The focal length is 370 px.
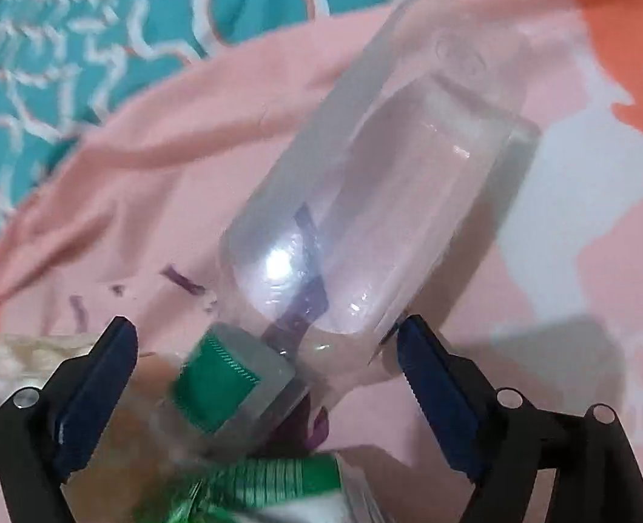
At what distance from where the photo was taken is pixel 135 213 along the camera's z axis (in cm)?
18.8

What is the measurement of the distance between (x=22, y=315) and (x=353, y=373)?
0.247m

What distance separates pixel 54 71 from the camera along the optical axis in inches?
11.21

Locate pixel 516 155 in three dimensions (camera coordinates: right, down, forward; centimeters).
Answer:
(8.9, -4.4, 14.7)

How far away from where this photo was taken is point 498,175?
14.7cm

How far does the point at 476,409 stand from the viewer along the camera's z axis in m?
0.075

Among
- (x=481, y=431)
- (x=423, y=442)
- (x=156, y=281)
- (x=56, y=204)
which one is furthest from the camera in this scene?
(x=56, y=204)

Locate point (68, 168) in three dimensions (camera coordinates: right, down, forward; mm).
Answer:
(-163, -59, 197)

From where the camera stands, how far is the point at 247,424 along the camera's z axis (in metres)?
0.105

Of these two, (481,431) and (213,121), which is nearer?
(481,431)

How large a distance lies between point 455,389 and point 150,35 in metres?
0.297

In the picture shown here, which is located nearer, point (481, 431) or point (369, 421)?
point (481, 431)

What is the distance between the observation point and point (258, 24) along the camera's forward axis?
19.6cm

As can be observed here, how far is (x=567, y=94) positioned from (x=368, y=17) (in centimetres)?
11.5

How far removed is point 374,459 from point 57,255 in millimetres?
224

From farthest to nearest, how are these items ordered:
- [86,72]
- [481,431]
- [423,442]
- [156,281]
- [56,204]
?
[86,72] → [56,204] → [156,281] → [423,442] → [481,431]

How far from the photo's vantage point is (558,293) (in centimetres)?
12.9

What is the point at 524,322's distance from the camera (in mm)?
131

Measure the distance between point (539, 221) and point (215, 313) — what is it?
149 mm

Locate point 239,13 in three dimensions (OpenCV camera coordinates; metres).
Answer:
(-0.048, -0.160, 0.199)

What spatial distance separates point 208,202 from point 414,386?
12.8cm

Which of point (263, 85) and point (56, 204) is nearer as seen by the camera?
point (263, 85)

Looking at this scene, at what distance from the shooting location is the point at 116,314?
179mm
